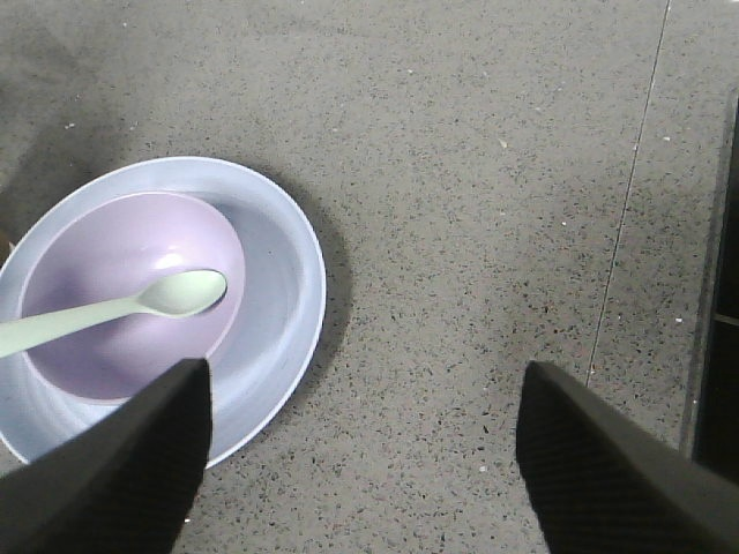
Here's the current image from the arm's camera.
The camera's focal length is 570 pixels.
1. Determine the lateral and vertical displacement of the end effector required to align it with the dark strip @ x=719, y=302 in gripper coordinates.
right by 0.208 meters; down by 0.075 meters
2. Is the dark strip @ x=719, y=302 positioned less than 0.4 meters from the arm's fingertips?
yep
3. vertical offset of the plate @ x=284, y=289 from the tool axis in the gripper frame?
down by 0.080 meters
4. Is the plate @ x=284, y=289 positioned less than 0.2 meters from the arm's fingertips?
nope
